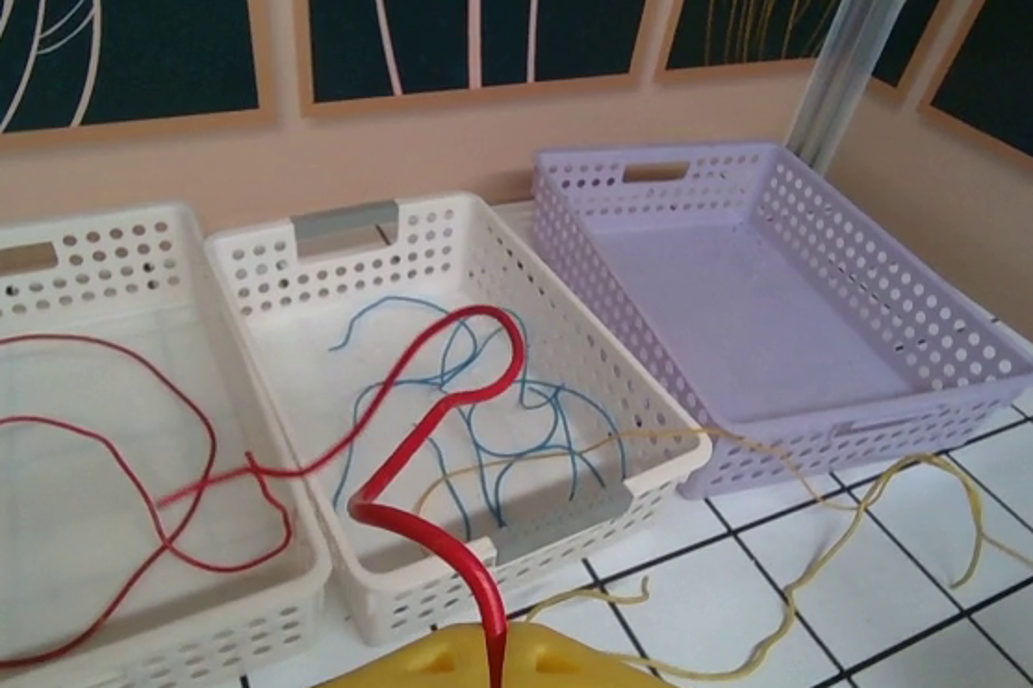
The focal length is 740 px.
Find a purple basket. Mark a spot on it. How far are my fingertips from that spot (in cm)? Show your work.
Where the fingertips would meet: pixel (489, 664), depth ≈ 9.4 cm
Purple basket: pixel (872, 412), depth ≈ 43.8 cm
Ahead = object depth - fingertip depth = 43.8 - 9.4 = 34.4 cm
Right of the fingertips ≈ 23.5 cm
Down from the fingertips ≈ -2.5 cm
Straight-line distance = √(ahead² + right² + down²) = √(34.4² + 23.5² + (-2.5)²) = 41.7 cm
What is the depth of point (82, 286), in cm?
51.9
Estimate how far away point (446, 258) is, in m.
0.587
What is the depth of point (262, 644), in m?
0.349
